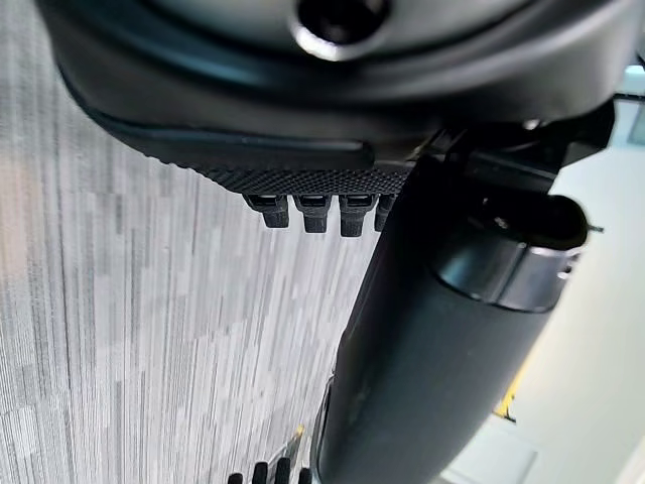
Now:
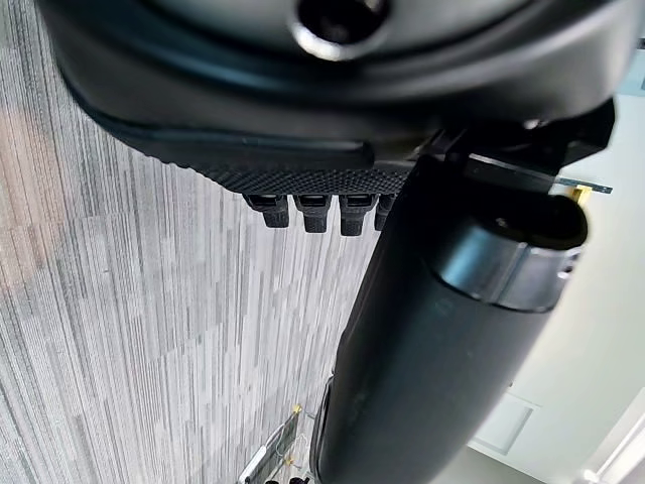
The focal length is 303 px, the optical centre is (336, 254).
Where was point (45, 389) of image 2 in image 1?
[99, 349]
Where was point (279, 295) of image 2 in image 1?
[296, 303]
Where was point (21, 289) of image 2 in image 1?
[102, 250]
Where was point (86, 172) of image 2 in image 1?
hidden
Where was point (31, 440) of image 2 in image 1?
[77, 398]
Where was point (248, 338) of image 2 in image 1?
[266, 340]
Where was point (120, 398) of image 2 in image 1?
[155, 374]
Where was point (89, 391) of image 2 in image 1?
[132, 360]
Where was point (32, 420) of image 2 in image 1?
[82, 378]
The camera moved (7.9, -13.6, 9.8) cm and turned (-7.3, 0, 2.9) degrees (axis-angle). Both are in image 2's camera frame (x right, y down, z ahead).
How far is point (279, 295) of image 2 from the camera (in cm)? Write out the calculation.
Match in image 1: (296, 303)
Lens distortion: small
Without the rotation = (296, 303) rotated by (7.3, 0, -2.9) degrees = (298, 266)
Disparity in y = 266 − 295 = -29 px
Pixels from centre = 266 − 254 = 12 px
Depth = (focal length × move down − pixels from centre × move ahead) / disparity = (303 × (-13.6) − 12 × 9.8) / (-29) = (-4120.8 − 117.6) / (-29) = -4238.4 / (-29) = 146.2 cm
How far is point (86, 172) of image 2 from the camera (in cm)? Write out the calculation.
Match in image 1: hidden, so can't triangulate
Estimated depth ≈ 61.5 cm
